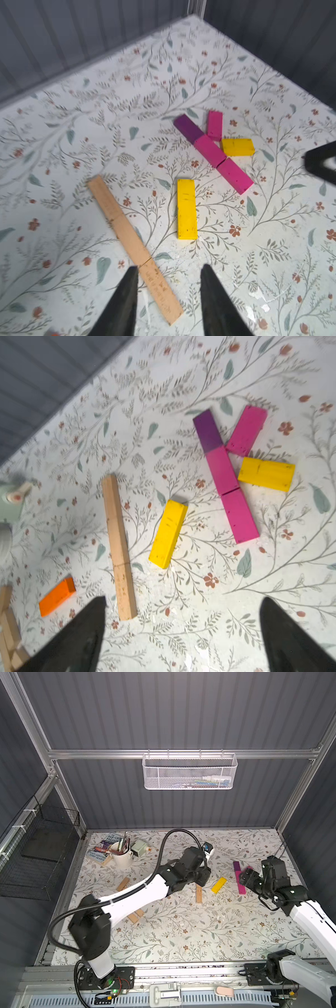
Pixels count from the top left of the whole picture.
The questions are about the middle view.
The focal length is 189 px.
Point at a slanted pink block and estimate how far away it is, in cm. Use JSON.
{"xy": [246, 430], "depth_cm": 24.8}
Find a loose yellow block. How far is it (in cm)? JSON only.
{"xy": [167, 533], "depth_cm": 27.6}
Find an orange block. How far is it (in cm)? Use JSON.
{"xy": [57, 596], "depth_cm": 35.8}
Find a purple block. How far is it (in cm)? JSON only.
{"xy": [207, 430], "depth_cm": 27.3}
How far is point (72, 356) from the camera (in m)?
0.403
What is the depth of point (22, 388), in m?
0.430
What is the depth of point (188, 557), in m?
0.273
